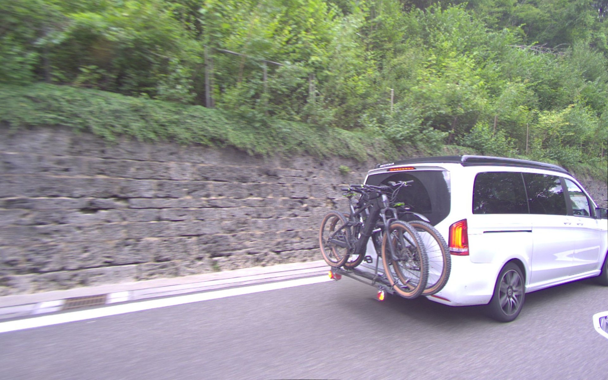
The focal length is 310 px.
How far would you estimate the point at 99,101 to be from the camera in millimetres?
5106

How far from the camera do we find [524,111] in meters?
15.9

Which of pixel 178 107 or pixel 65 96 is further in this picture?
pixel 178 107

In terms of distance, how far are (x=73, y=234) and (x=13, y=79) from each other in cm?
249

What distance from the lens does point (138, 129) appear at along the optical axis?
537 cm

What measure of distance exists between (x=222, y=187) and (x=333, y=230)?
377 cm

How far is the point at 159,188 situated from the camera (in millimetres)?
5347

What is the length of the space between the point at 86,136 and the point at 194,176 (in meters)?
1.73

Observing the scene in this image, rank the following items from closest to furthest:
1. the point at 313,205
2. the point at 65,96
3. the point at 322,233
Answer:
1. the point at 313,205
2. the point at 322,233
3. the point at 65,96

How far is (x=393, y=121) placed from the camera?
8937mm

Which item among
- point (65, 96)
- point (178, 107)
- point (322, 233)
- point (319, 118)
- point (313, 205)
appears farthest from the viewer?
point (319, 118)

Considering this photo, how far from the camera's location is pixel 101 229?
4764 mm

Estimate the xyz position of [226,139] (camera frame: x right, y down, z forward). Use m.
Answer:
(-1.55, -0.99, 6.10)

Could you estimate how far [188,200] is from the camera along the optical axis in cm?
556

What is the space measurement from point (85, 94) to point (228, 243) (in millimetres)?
3311

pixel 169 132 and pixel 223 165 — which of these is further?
pixel 223 165

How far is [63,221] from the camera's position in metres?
4.64

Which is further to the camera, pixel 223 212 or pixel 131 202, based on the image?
pixel 223 212

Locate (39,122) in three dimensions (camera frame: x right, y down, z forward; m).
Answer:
(-4.06, -1.02, 4.73)

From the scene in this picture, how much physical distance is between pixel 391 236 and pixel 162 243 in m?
3.90

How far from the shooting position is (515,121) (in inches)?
509

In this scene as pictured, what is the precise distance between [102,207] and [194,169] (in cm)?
155

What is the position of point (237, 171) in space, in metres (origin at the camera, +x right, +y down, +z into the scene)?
(-1.35, -0.39, 6.08)
